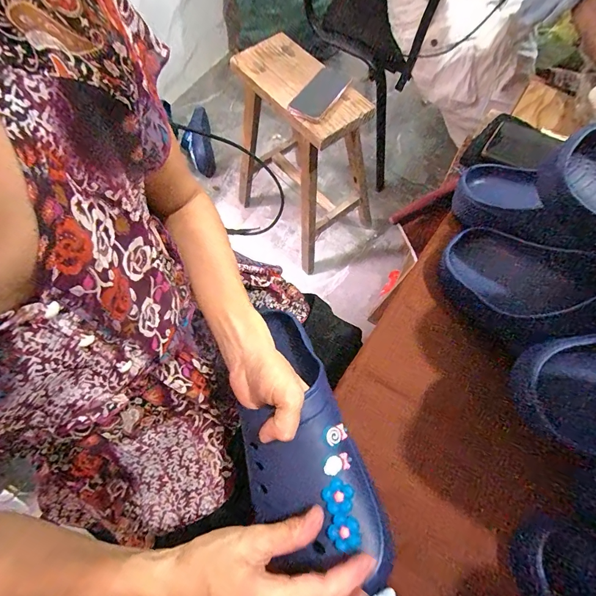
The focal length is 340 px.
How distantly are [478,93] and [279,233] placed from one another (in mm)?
713

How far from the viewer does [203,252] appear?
0.373m

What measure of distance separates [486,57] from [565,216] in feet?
2.408

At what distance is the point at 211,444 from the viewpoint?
419 mm

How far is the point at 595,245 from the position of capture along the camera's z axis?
33.4cm

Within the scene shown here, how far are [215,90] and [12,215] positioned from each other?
1.714m

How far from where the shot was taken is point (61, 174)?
0.672 feet

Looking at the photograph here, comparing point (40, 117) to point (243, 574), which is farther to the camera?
point (243, 574)

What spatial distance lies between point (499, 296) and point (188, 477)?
43.1cm

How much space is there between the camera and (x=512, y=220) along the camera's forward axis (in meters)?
0.393

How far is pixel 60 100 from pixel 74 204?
5.8cm

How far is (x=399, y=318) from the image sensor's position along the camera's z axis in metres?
0.413

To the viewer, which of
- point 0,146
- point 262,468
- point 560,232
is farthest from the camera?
point 560,232

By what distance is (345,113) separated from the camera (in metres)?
0.759

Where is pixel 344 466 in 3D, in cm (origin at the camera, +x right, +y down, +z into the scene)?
(3.8, 14.0, 28.4)

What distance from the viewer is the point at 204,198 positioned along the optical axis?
1.299ft

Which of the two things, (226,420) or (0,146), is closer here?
(0,146)

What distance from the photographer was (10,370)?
0.239 metres

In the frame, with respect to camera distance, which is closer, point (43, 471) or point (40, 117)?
point (40, 117)

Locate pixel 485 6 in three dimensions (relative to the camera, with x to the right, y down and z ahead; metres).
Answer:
(0.476, -0.739, 0.864)

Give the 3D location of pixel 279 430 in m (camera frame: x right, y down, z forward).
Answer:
(-0.014, 0.104, 0.267)

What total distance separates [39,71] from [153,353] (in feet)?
0.766

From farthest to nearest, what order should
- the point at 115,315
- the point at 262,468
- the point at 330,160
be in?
1. the point at 330,160
2. the point at 262,468
3. the point at 115,315
